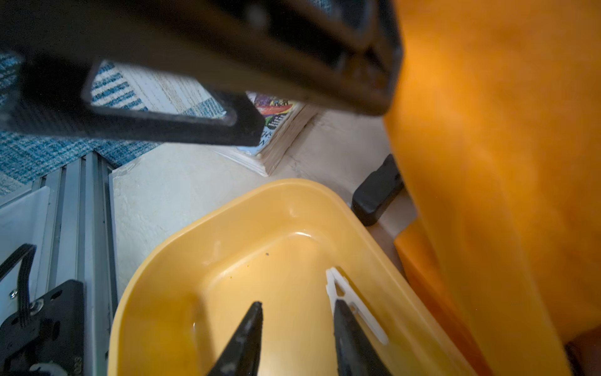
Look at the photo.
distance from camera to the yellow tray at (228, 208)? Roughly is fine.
17 centimetres.
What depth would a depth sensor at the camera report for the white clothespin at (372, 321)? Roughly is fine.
15 centimetres.
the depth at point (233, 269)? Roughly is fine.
20 centimetres.
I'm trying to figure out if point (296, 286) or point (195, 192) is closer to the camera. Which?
Point (296, 286).
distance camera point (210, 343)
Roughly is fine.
17 centimetres.
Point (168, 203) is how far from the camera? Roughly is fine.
27 centimetres.
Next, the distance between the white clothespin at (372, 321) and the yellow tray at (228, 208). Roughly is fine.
14 centimetres.
